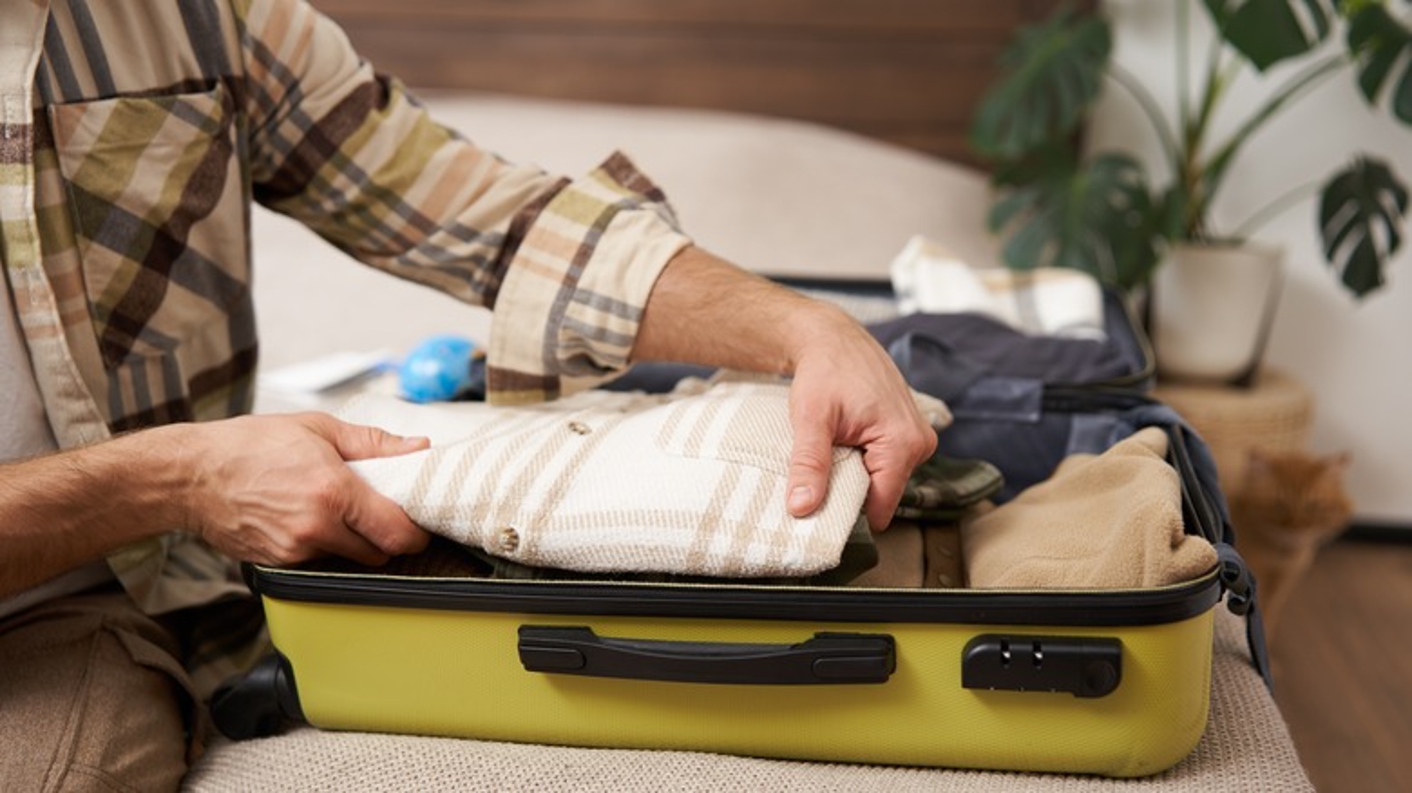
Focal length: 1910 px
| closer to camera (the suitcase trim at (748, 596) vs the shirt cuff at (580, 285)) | The suitcase trim. |
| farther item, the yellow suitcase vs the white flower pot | The white flower pot. |
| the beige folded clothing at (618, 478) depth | 108.8 centimeters. |
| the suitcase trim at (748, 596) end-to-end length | 52.5 centimeters. |
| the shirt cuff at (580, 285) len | 17.7 centimeters. |
